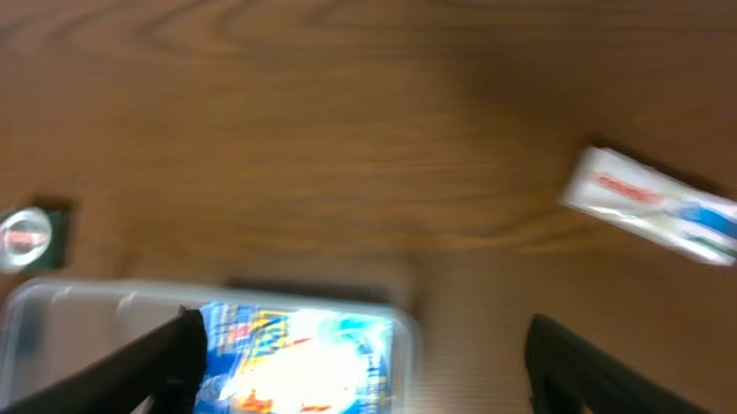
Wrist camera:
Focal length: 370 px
In camera coordinates, pixel [47, 178] has a depth of 41.3 centimeters.
In camera coordinates, pixel [603, 282] has a depth of 32.7 centimeters.
In camera coordinates, pixel [622, 124] has a depth of 33.9 centimeters.
In camera coordinates, pixel [60, 282] has a depth of 39.9 centimeters.
In camera coordinates, pixel [130, 393] has a depth of 6.6 centimeters.
In camera coordinates, pixel [574, 202] has a depth of 31.6 centimeters.
The scene depth at pixel [358, 300] is 35.5 centimeters.
Pixel [574, 202] lies at a distance from pixel [47, 178] of about 54.2 centimeters.
